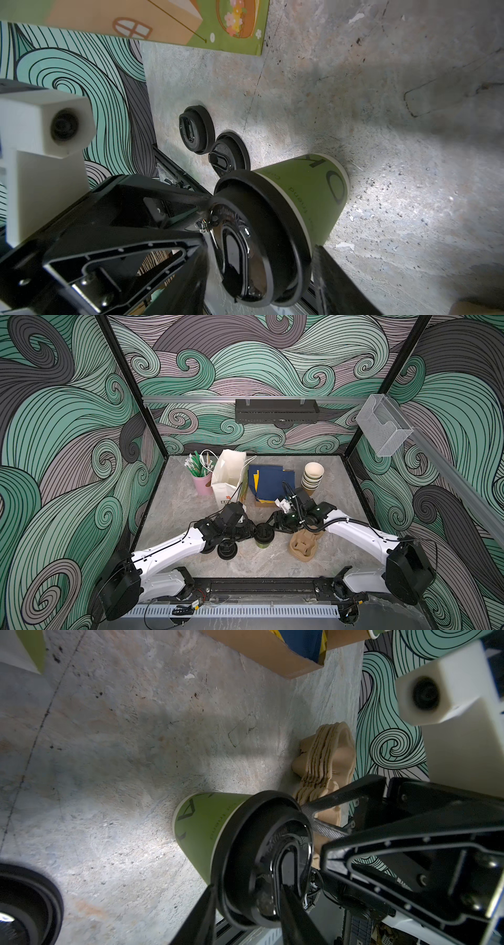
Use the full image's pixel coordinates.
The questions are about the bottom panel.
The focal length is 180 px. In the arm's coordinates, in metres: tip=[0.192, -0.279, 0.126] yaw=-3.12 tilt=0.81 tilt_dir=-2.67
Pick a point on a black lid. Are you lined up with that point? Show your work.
Black lid: pixel (261, 848)
Spot straight below the gripper: (245, 893)
Error right in the picture ~ 0.008 m
Error up in the picture ~ 0.023 m
Picture right, in the arm's axes = (cos(yaw), sin(yaw)) = (cos(-3.12), sin(-3.12)) = (-1.000, -0.022)
Picture up, in the arm's axes = (-sin(yaw), cos(yaw)) = (0.022, -1.000)
Move = error right * picture right + error up * picture up = 0.008 * (-1.000, -0.022) + 0.023 * (0.022, -1.000) = (-0.007, -0.023) m
Goal = tip + move = (0.192, -0.279) + (-0.007, -0.023) = (0.185, -0.302) m
Length of the move = sqrt((-0.007)**2 + (-0.023)**2) = 0.024 m
Lined up (within 0.02 m)? 0.024 >= 0.02, so no
